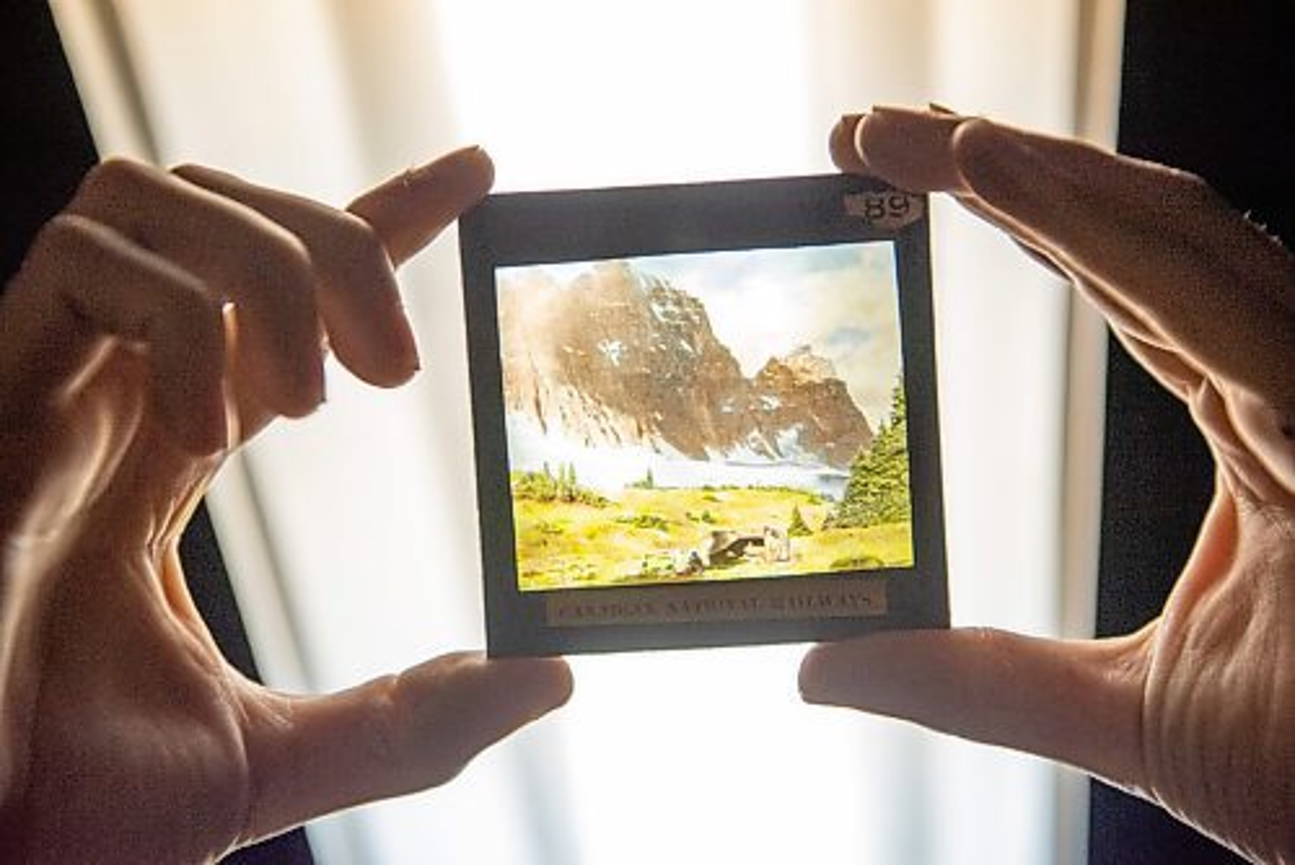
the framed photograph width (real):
0.08 metres.
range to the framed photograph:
0.42 metres.
